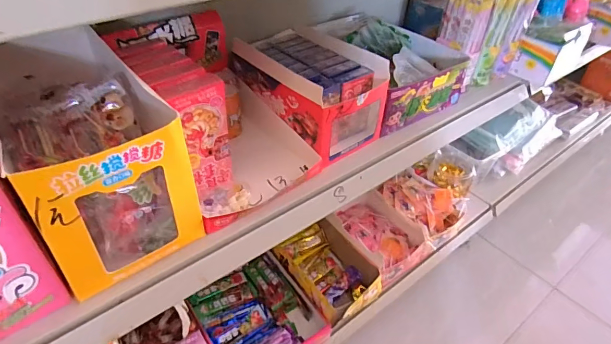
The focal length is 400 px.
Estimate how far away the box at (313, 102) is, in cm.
61.2
